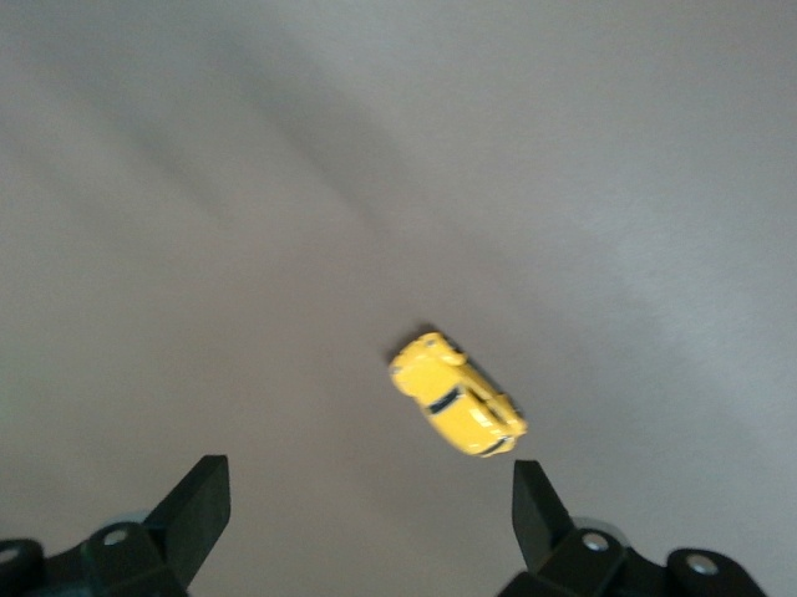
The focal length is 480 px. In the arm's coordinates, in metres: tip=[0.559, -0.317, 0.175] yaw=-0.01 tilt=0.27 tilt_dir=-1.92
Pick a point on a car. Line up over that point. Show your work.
Car: pixel (463, 404)
Where the gripper would land: (410, 307)
Gap right in the image: about 0.037 m
Gap up in the image: about -0.056 m
Image right, in the arm's axes = (cos(yaw), sin(yaw)) = (cos(-0.01), sin(-0.01)) = (1.000, -0.010)
Image up, in the arm's axes = (-sin(yaw), cos(yaw)) = (0.010, 1.000)
Move = gap right * image right + gap up * image up = 0.037 * (1.000, -0.010) + (-0.056) * (0.010, 1.000) = (0.036, -0.056) m
New position = tip + move = (0.559, -0.317) + (0.036, -0.056) = (0.595, -0.373) m
Length of the move = sqrt(0.036^2 + (-0.056)^2) = 0.067 m
Already lined up (within 0.02 m)? 0.067 >= 0.02, so no
